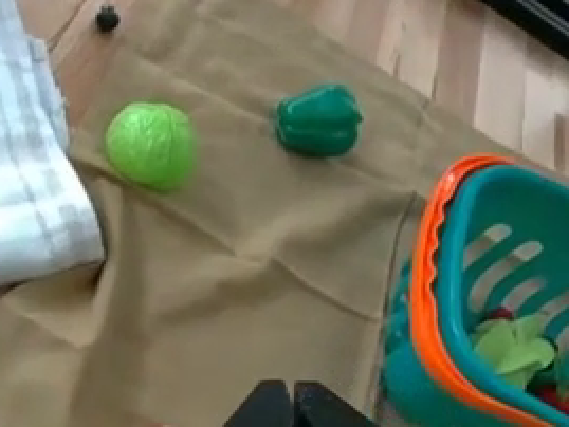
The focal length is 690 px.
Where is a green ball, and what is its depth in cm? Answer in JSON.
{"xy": [147, 140], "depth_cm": 37.3}
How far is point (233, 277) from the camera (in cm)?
39.8
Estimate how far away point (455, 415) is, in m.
0.368
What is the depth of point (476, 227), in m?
0.427
